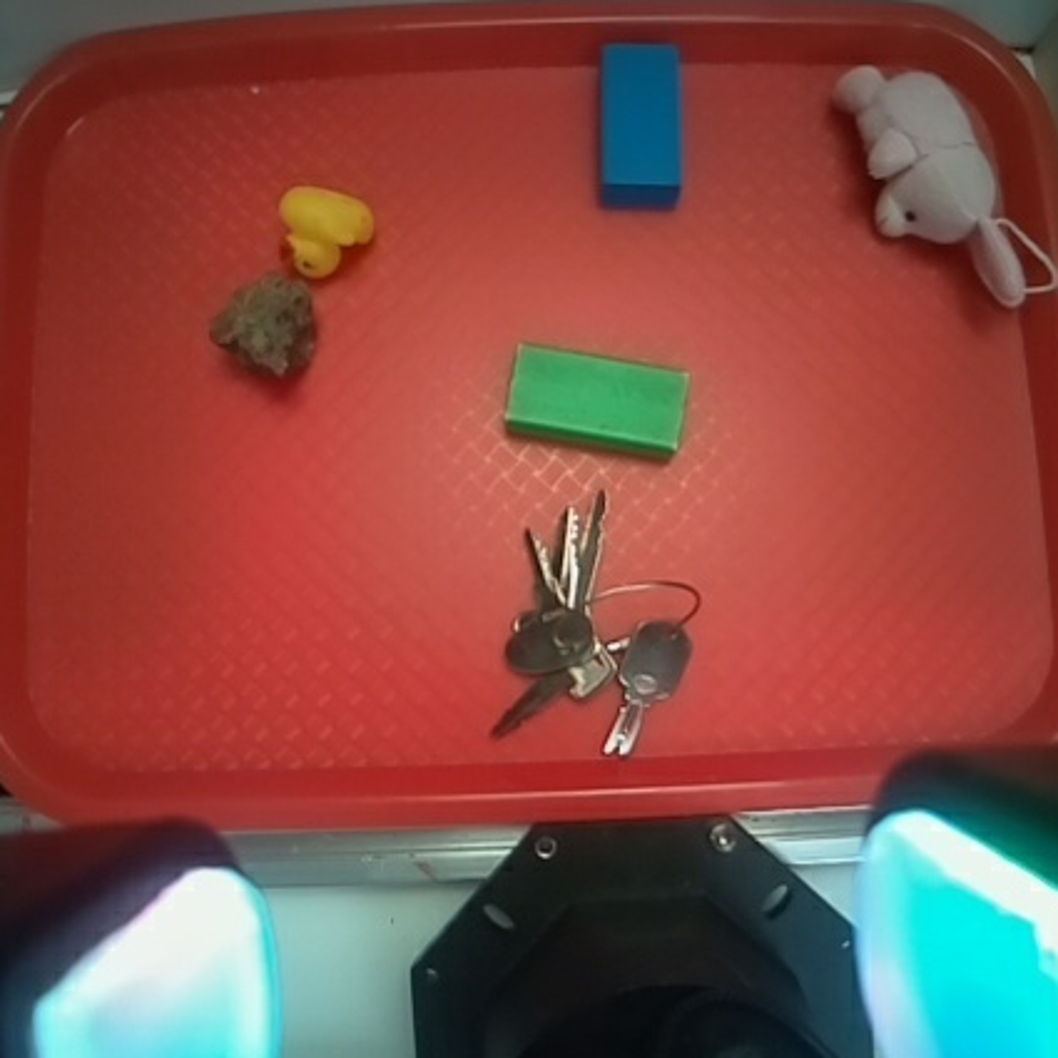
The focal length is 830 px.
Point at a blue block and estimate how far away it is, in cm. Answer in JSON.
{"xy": [638, 123], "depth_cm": 29.8}
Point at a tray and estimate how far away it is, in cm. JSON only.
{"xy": [68, 725], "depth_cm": 28.3}
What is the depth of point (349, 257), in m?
0.30
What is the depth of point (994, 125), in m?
0.31
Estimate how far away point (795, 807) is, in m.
0.28
